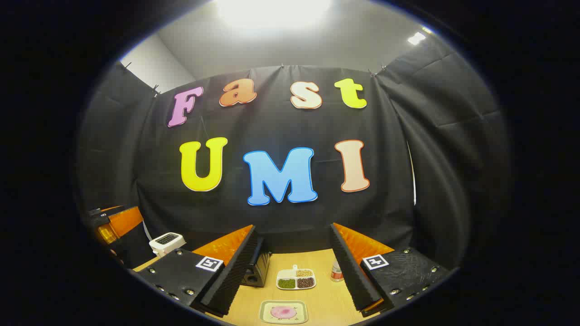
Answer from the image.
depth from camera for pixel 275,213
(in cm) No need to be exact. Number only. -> 69
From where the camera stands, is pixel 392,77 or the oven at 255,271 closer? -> oven at 255,271
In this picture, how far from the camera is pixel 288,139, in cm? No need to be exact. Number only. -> 71
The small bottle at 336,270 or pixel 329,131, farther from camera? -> pixel 329,131
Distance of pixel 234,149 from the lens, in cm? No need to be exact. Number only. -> 68
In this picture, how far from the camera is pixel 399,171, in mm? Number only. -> 689
